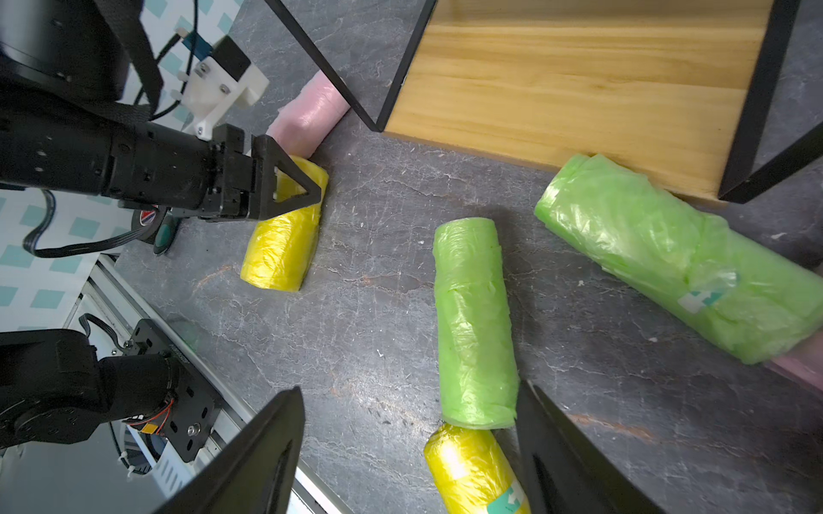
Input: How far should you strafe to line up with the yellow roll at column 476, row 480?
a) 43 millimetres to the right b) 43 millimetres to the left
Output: a
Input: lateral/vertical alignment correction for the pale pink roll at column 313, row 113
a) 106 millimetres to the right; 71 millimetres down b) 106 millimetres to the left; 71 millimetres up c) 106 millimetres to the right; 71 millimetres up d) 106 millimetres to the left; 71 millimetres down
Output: b
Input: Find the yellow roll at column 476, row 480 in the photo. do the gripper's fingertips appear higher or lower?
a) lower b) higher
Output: b
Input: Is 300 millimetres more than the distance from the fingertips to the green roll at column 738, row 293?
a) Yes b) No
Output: a
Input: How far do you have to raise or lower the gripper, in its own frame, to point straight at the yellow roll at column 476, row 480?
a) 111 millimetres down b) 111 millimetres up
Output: a
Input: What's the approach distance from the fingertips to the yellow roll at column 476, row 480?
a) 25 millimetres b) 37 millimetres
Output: b
